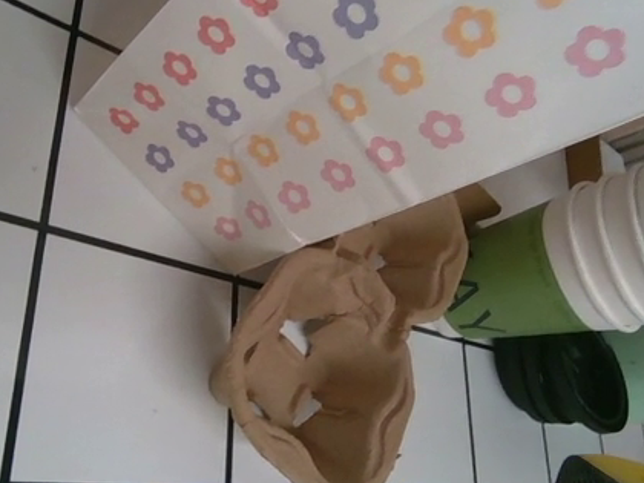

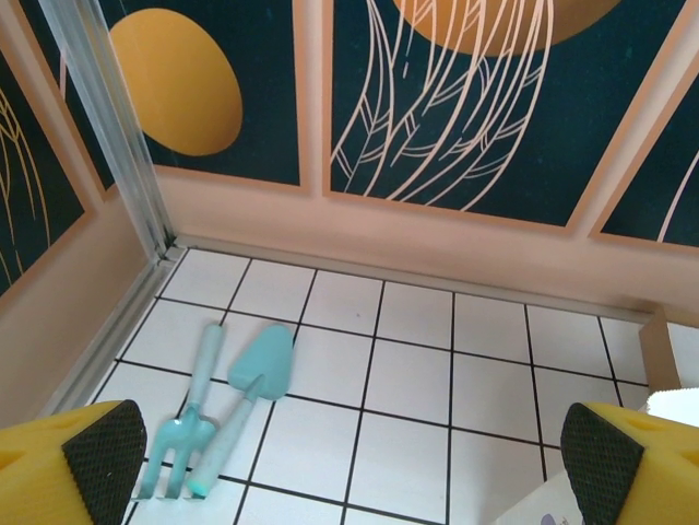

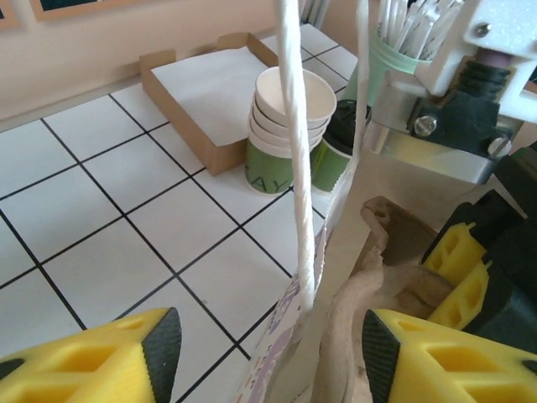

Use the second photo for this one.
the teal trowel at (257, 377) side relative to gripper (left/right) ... Left
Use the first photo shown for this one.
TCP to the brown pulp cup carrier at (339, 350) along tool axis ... 19.7 cm
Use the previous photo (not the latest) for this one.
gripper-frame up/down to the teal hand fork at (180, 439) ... Down: 29.1 cm
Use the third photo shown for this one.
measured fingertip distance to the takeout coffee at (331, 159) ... 34.2 cm
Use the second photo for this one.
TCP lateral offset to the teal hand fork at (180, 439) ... Left: 17.8 cm
